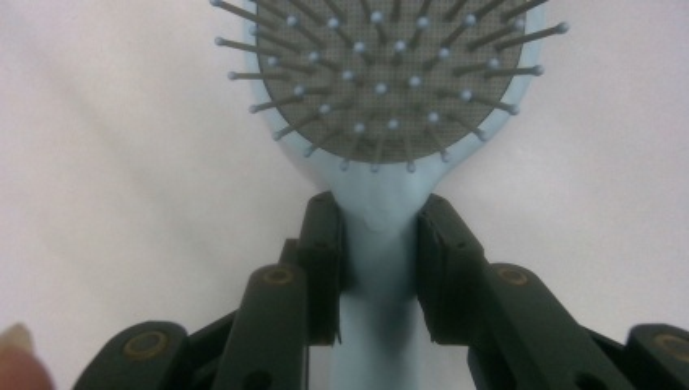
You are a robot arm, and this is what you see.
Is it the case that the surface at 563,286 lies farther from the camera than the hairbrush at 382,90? Yes.
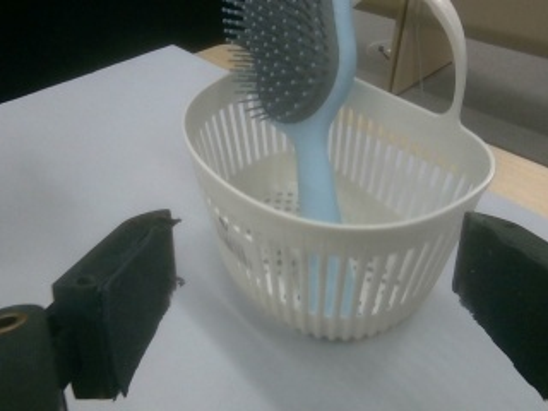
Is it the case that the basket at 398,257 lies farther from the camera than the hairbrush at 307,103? No.
